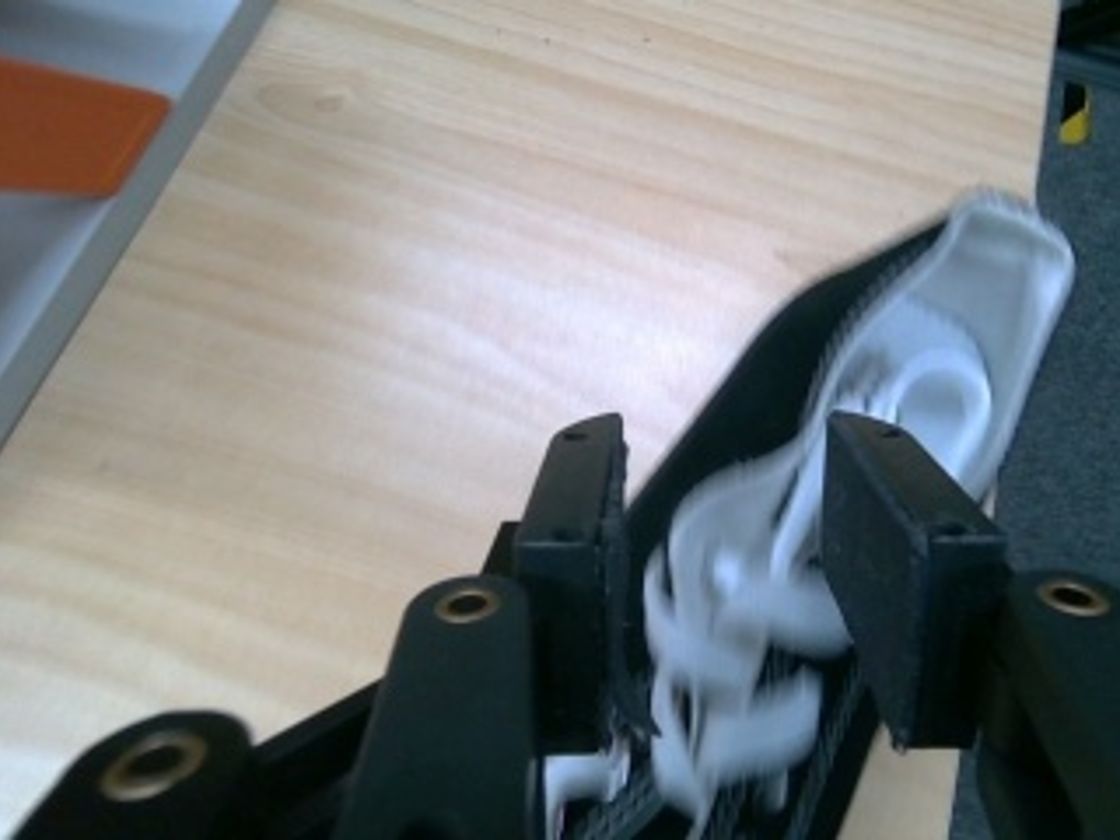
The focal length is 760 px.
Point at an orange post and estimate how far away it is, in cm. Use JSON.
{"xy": [33, 127], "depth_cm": 19.0}
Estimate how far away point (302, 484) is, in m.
0.209
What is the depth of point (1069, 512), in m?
0.896
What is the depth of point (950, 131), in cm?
26.8
